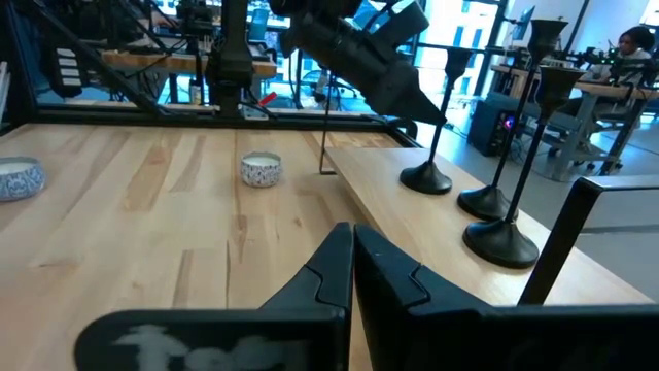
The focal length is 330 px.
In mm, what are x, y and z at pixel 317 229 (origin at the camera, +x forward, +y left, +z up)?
(407, 13, -54)

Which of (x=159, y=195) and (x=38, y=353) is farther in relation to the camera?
(x=159, y=195)

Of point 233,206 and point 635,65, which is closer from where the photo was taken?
point 233,206

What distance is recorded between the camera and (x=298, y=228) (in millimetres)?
405

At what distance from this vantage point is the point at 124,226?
0.371m

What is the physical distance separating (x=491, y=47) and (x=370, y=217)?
4.634 m

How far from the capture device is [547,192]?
2783 mm

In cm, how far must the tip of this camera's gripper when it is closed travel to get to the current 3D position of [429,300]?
5.0

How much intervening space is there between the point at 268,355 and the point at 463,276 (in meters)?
0.286

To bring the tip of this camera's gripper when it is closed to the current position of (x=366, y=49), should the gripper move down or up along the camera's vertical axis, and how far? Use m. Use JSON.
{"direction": "up", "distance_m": 0.170}

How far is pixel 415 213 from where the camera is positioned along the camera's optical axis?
1.231 ft

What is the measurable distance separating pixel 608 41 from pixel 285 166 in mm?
4615

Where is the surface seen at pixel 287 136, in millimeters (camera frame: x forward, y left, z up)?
(711, 85, 102)

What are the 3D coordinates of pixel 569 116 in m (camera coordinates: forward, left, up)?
(3.220, -2.351, 0.660)

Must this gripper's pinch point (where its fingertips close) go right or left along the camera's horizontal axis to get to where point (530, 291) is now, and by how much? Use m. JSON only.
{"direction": "right", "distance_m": 0.091}

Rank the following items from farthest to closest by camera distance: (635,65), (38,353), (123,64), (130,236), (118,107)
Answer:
(635,65) > (123,64) > (118,107) > (130,236) > (38,353)

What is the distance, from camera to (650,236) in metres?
2.245

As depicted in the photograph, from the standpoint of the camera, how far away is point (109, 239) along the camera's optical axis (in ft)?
1.139

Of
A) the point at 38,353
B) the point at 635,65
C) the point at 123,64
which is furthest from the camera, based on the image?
the point at 635,65

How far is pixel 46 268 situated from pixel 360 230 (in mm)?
340

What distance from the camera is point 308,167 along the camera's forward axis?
0.574m

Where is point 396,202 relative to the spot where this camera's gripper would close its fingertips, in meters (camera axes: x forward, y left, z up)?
(0.287, -0.071, -0.002)

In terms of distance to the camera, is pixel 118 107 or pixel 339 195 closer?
pixel 339 195

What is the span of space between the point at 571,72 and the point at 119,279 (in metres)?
0.447

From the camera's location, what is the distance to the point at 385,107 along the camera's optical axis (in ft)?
1.091

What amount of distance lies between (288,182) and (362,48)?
0.226 metres

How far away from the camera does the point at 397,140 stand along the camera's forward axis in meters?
0.762
